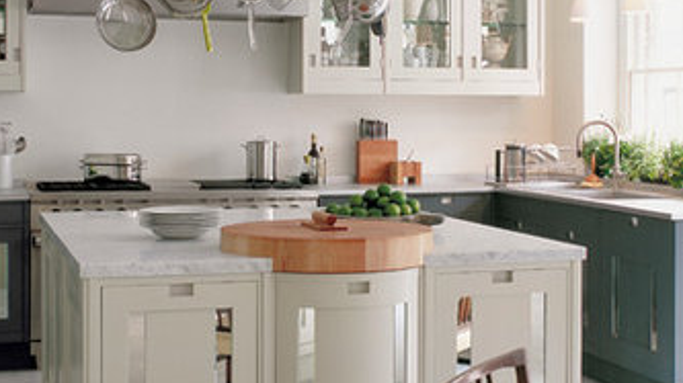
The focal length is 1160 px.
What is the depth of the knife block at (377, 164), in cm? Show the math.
Edge pixels: (376, 138), (376, 184)
Real span ≈ 27.0 cm
Span in the image = 184 - 138 = 46 px
Depth = focal length · real span / span in the image = 1160 · 27.0 / 46 = 680.9 cm
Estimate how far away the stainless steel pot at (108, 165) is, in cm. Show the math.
Edge pixels: (80, 165), (144, 168)
Real span ≈ 34.6 cm
Span in the image = √((144 - 80)² + (168 - 165)²) = 64 px
Depth = focal length · real span / span in the image = 1160 · 34.6 / 64 = 627.1 cm
